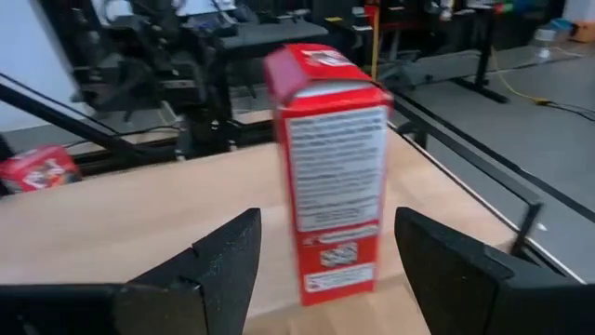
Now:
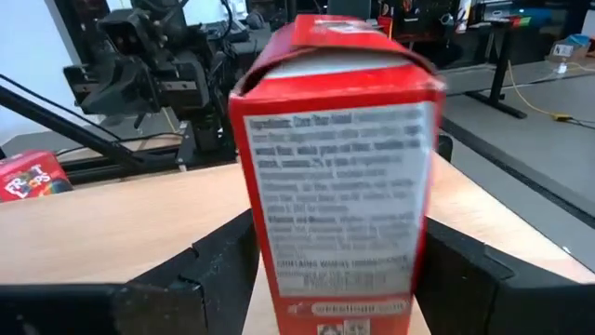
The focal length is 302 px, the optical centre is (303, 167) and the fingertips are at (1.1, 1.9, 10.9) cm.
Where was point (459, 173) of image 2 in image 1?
[421, 154]
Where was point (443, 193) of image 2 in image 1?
[409, 170]
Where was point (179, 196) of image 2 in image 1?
[183, 182]
